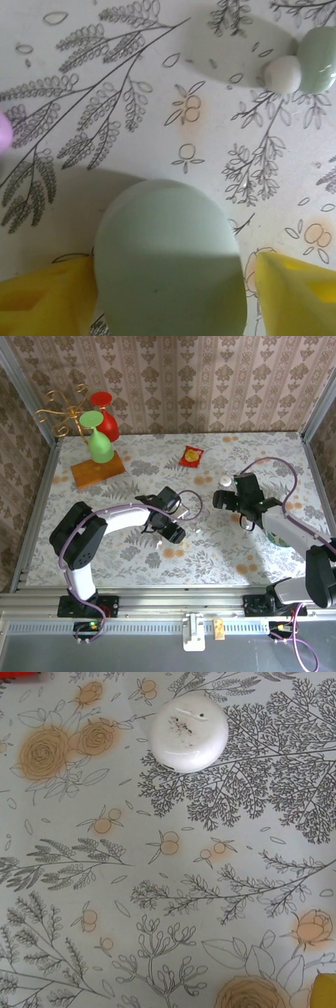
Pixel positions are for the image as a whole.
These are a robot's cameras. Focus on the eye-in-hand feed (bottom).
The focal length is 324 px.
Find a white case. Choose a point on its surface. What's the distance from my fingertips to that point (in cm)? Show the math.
Where the fingertips would meet: at (151, 992), depth ~ 9.3 cm
White case: at (191, 722), depth ~ 19.1 cm
Ahead = object depth - fingertip depth = 19.1 - 9.3 = 9.8 cm
Right of the fingertips ~ 2.5 cm
Down from the fingertips ~ -12.4 cm
Distance = sqrt(ahead**2 + right**2 + down**2) = sqrt(9.8**2 + 2.5**2 + (-12.4)**2) = 16.0 cm
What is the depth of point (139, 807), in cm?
21.1
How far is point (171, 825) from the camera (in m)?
0.203
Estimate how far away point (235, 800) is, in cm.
19.7
